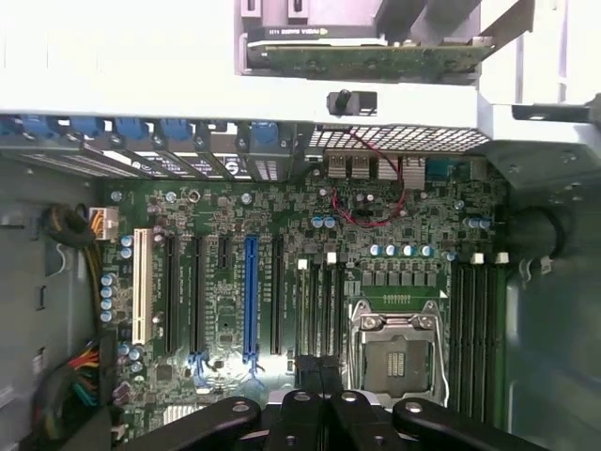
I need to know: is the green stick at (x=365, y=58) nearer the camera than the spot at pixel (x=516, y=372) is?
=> Yes
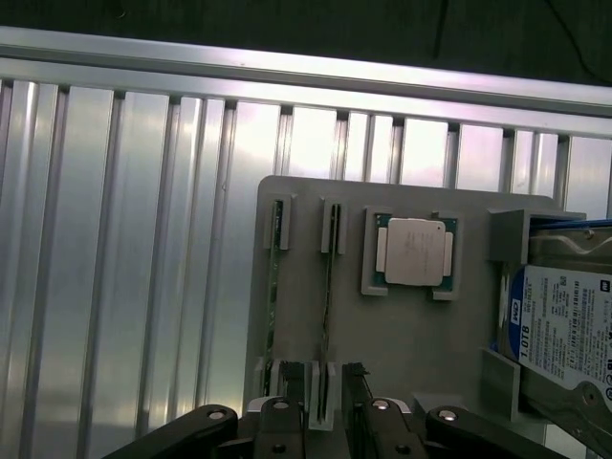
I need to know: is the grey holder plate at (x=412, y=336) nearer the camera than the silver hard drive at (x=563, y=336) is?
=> No
